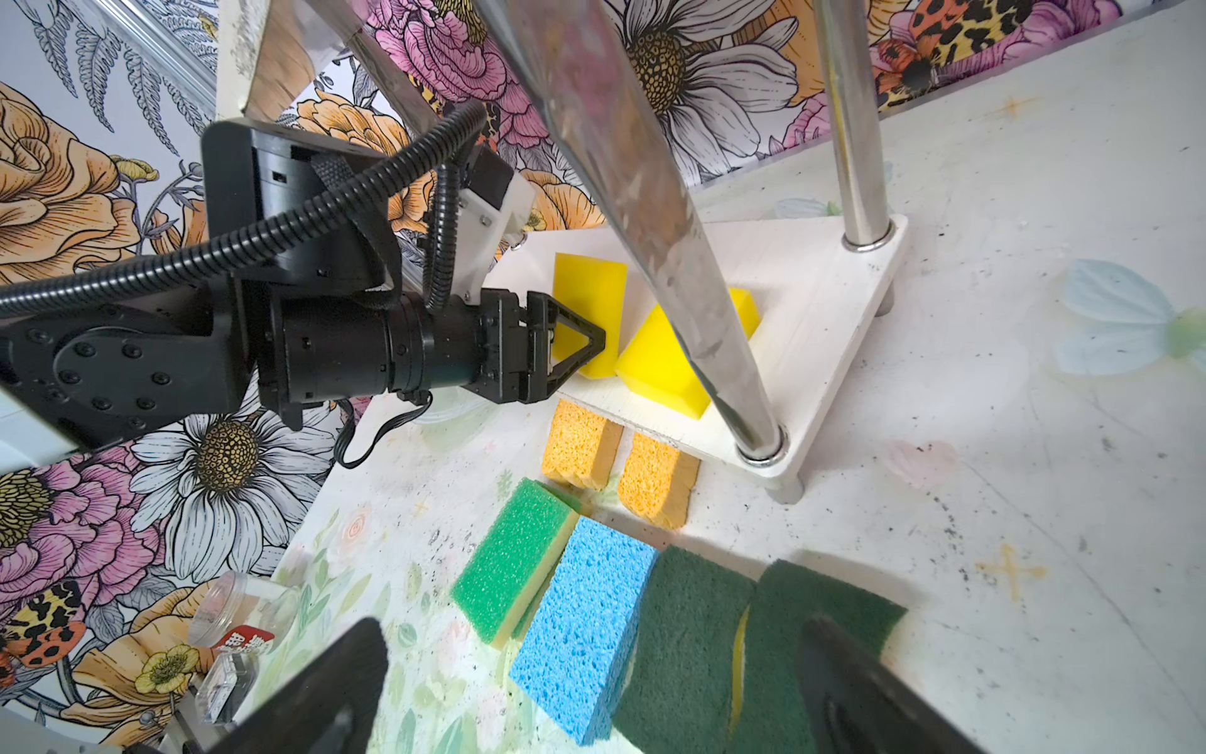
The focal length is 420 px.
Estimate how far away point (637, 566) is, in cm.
29.8
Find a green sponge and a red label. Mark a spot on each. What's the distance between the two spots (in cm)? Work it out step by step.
Green sponge: pixel (676, 702), depth: about 24.8 cm
Red label: pixel (245, 639), depth: about 53.4 cm
Difference across the image: about 50.2 cm
Depth difference = 53.4 - 24.8 = 28.6 cm
Straight-line distance = sqrt(difference across the image^2 + depth difference^2) = sqrt(50.2^2 + 28.6^2) = 57.8 cm
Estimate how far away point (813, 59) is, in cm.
44.7
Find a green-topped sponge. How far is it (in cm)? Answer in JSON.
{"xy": [512, 561], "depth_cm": 35.0}
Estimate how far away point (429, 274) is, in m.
0.22
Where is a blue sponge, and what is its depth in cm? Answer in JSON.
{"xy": [571, 663], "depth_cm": 28.8}
